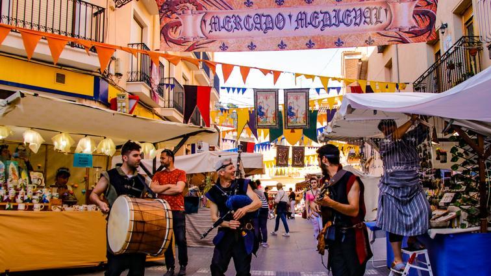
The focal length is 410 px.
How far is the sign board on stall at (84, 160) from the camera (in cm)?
791.8
